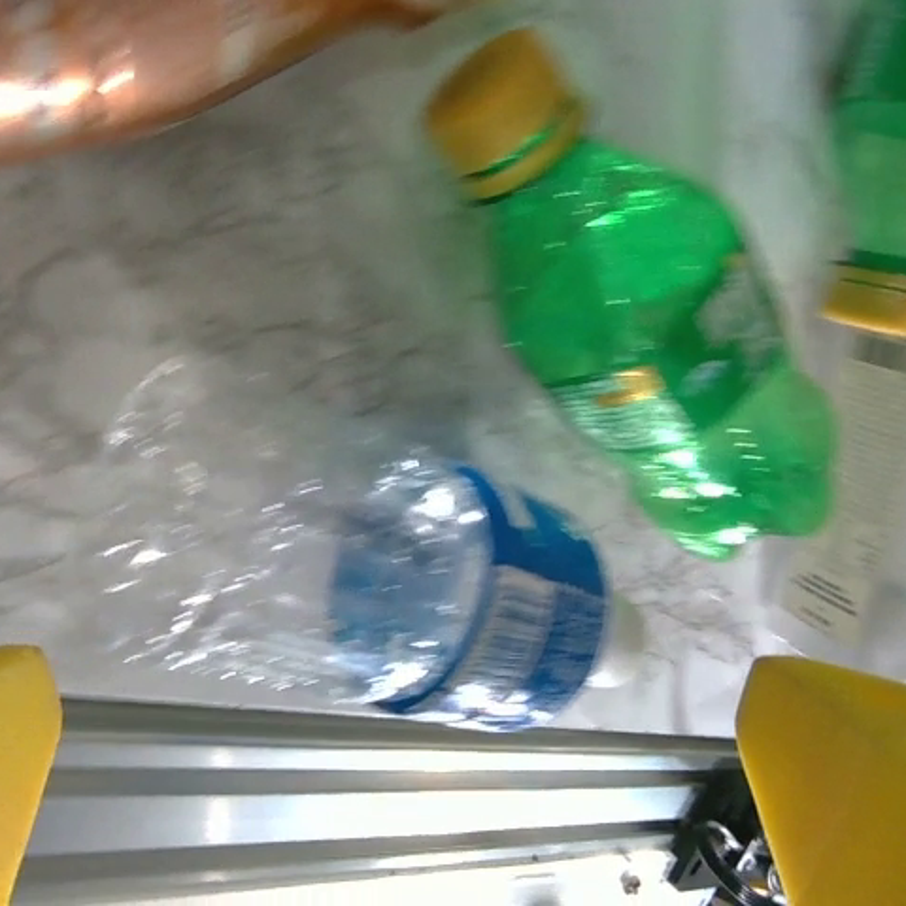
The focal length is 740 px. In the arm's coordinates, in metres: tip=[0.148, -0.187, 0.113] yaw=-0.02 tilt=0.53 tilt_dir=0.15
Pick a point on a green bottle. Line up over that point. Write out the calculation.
Green bottle: pixel (633, 293)
Going straight down, the gripper lands at: (184, 420)
Gap right in the image ≈ 0.086 m
Gap up in the image ≈ 0.032 m
Image right, in the arm's axes = (cos(yaw), sin(yaw)) = (cos(-0.02), sin(-0.02)) = (1.000, -0.020)
Image up, in the arm's axes = (-sin(yaw), cos(yaw)) = (0.020, 1.000)
Move = gap right × image right + gap up × image up = 0.086 × (1.000, -0.020) + 0.032 × (0.020, 1.000) = (0.087, 0.030) m
New position = tip + move = (0.148, -0.187) + (0.087, 0.030) = (0.235, -0.157) m
Length of the move = √(0.087² + 0.030²) = 0.092 m
Lined up before moving (within 0.02 m)? 0.092 ≥ 0.02, so no
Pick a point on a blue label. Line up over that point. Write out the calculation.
Blue label: pixel (523, 659)
Going straight down, the gripper lands at: (184, 420)
Gap right in the image ≈ 0.053 m
Gap up in the image ≈ -0.044 m
Image right, in the arm's axes = (cos(yaw), sin(yaw)) = (cos(-0.02), sin(-0.02)) = (1.000, -0.020)
Image up, in the arm's axes = (-sin(yaw), cos(yaw)) = (0.020, 1.000)
Move = gap right × image right + gap up × image up = 0.053 × (1.000, -0.020) + (-0.044) × (0.020, 1.000) = (0.052, -0.045) m
New position = tip + move = (0.148, -0.187) + (0.052, -0.045) = (0.200, -0.232) m
Length of the move = √(0.052² + (-0.045)²) = 0.069 m
Lined up before moving (within 0.02 m)? 0.069 ≥ 0.02, so no
